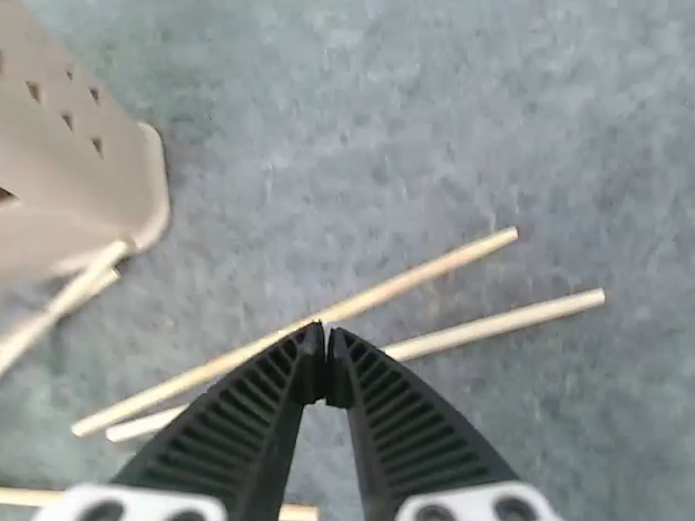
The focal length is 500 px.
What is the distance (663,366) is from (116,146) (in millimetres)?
223

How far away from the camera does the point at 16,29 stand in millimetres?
166

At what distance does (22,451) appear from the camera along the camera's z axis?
0.206 m

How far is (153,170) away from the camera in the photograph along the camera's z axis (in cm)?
23.5

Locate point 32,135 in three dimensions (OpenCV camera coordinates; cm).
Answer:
(-10.1, -4.0, 16.5)

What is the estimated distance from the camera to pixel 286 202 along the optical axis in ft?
0.731

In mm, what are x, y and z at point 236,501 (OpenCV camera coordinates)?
(-17, 37, 78)

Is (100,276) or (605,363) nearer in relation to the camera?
(605,363)

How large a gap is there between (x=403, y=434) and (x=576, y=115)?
17.0 cm

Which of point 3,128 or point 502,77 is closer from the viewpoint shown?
point 3,128

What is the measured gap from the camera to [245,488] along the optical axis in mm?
80

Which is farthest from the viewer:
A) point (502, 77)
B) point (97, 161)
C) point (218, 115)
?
point (218, 115)

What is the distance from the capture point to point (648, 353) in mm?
170

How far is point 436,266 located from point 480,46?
11.0 cm

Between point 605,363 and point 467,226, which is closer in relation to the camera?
point 605,363

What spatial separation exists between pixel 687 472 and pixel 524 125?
0.140 m

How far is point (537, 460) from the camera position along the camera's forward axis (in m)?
0.165

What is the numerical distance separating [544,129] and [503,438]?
12.5cm

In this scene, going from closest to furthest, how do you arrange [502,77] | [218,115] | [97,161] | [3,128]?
[3,128], [97,161], [502,77], [218,115]

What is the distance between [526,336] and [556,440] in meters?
0.036

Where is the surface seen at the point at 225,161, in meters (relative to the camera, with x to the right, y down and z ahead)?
(-0.057, -0.046, 0.238)

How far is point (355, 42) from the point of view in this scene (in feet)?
0.811

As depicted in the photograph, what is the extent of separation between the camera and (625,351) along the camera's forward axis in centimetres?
17.2
